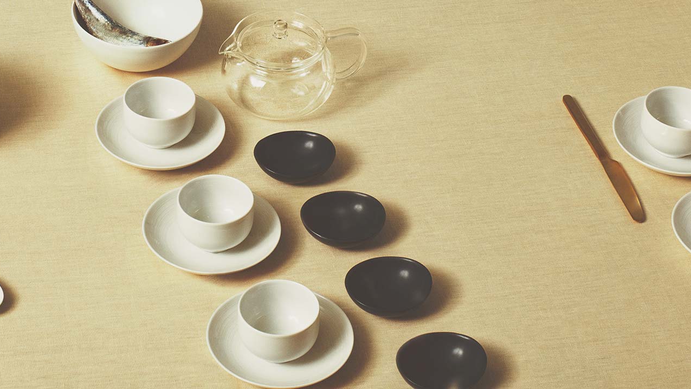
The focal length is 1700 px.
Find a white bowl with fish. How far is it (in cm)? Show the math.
Pixel: (134, 18)
Opposite edges: (70, 8), (198, 29)
Size in pixels = sqrt((198 - 70)^2 + (29 - 8)^2) = 130 px
Physical size ≈ 14.6 cm
Distance from the camera = focal length * physical size / size in pixels = 1700 * 14.6 / 130 = 190.9 cm
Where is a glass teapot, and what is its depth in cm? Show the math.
Pixel: (283, 64)
Opposite edges: (223, 69), (367, 56)
Size in pixels = sqrt((367 - 223)^2 + (69 - 56)^2) = 145 px
Physical size ≈ 15.5 cm
Distance from the camera = focal length * physical size / size in pixels = 1700 * 15.5 / 145 = 181.7 cm
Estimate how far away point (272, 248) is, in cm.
162.8
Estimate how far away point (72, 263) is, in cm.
163.6
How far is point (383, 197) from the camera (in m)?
1.700
